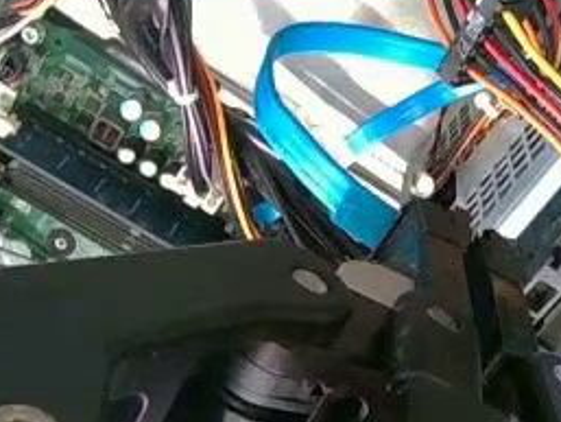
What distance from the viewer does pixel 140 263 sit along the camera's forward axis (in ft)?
0.342

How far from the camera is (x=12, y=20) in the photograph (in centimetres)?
32.3

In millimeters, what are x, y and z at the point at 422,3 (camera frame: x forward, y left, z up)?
(325, -53, 76)

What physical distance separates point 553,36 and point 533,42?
0.045 metres

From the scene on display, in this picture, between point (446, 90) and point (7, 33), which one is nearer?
point (446, 90)

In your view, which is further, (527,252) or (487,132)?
(487,132)

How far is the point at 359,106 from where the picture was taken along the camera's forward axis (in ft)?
1.123

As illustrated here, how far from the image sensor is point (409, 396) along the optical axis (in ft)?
0.310

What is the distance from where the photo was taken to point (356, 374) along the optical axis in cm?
11.3

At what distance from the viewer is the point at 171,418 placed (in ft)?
0.351

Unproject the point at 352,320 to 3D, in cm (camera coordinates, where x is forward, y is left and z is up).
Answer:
(11.7, -1.0, -1.5)

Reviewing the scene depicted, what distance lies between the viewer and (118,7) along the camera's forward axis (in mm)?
252

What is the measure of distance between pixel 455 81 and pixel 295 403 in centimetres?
10.0

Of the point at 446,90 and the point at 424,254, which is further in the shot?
the point at 446,90

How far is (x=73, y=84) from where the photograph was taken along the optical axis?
1.124ft

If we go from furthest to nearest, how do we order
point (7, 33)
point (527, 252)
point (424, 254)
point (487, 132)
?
point (7, 33), point (487, 132), point (527, 252), point (424, 254)

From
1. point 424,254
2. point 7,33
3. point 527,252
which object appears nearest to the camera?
point 424,254

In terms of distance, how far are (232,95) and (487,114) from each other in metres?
0.105

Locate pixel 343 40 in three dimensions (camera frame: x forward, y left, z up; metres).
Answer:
(0.215, -0.016, 0.041)

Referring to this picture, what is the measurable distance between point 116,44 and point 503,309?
0.776 feet

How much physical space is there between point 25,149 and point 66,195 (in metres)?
0.021

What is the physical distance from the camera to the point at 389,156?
1.108 feet

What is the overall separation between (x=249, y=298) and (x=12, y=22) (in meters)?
0.248
